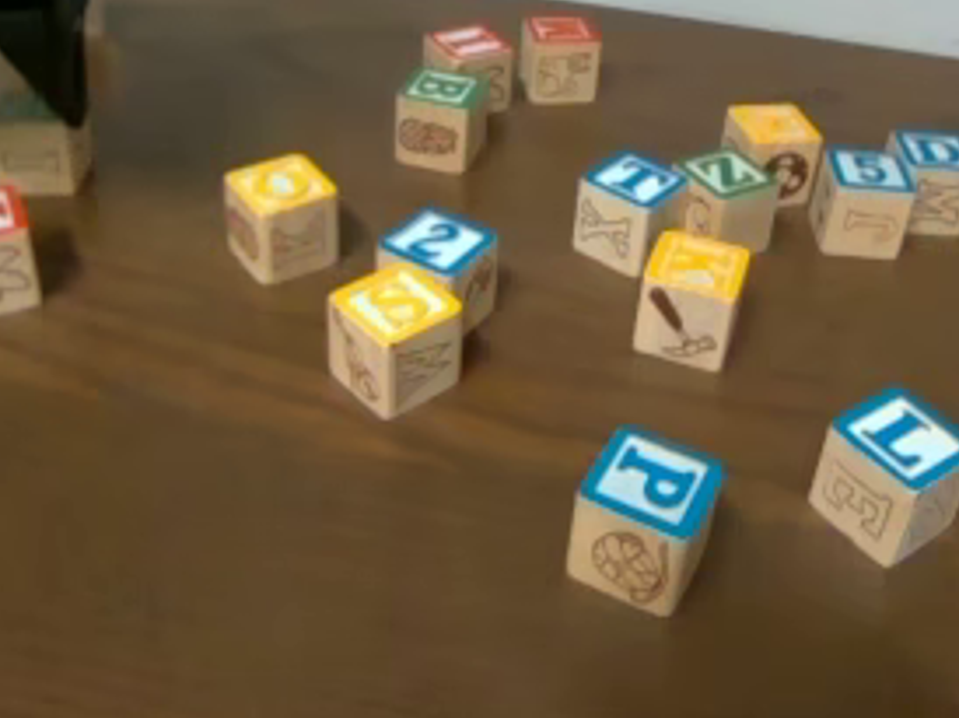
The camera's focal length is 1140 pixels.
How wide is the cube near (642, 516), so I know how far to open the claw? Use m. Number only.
0.033

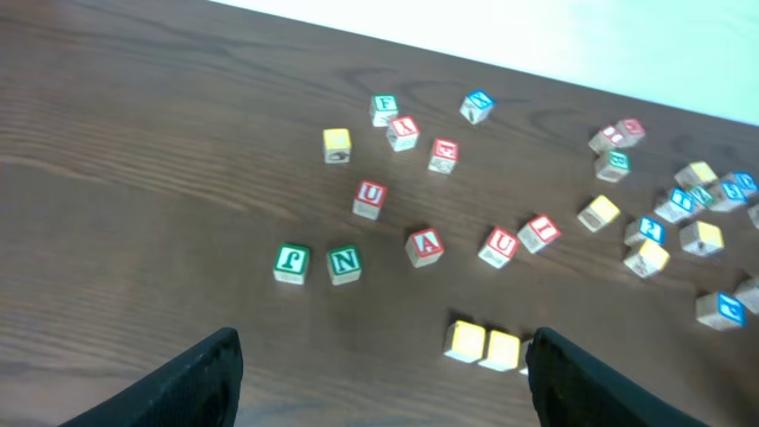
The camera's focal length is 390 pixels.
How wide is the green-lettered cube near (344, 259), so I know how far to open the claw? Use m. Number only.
0.034

